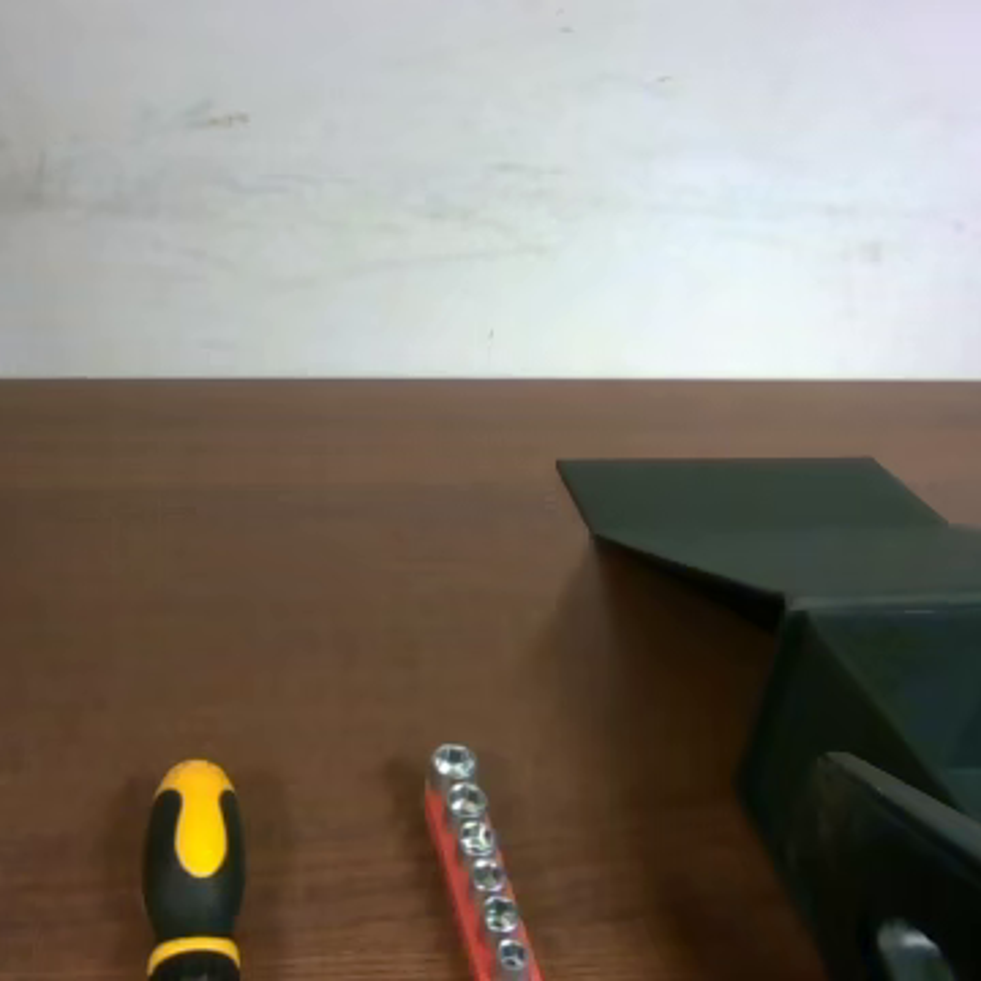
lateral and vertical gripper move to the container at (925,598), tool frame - right: 18.2 cm and down: 9.0 cm
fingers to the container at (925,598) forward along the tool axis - 18.1 cm
